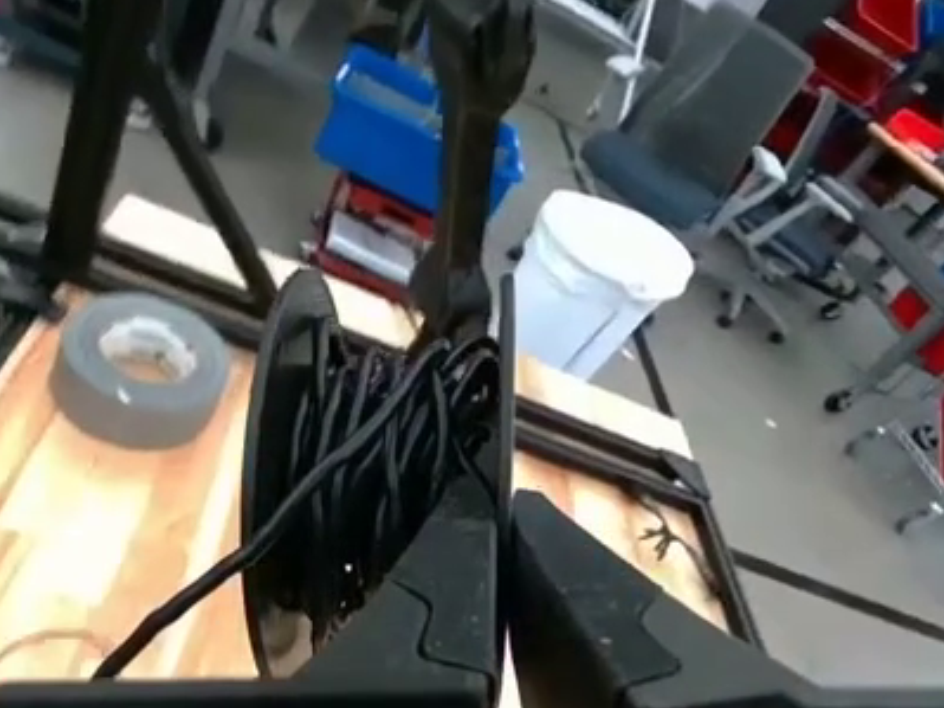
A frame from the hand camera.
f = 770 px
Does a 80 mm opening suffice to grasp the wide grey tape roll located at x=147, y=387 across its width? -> no
